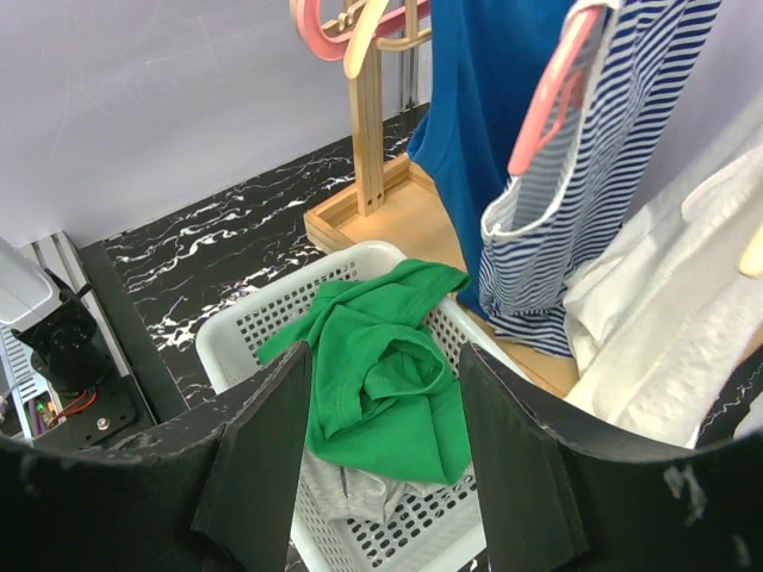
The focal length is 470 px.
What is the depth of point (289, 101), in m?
0.874
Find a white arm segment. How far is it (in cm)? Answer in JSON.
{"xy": [28, 288], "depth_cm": 45.1}
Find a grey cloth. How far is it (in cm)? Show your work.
Position in the image: (346, 493)
Opposite edges: (360, 520), (372, 473)
Span in pixels = sqrt((372 - 360)^2 + (520 - 473)^2) = 49 px
Real span: about 4.6 cm
Distance = focal length * real span / span in pixels = 470 * 4.6 / 49 = 44.1 cm
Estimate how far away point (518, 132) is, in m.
0.480
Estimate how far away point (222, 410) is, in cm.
9.1
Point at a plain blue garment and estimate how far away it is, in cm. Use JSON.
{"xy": [494, 47], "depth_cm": 40.2}
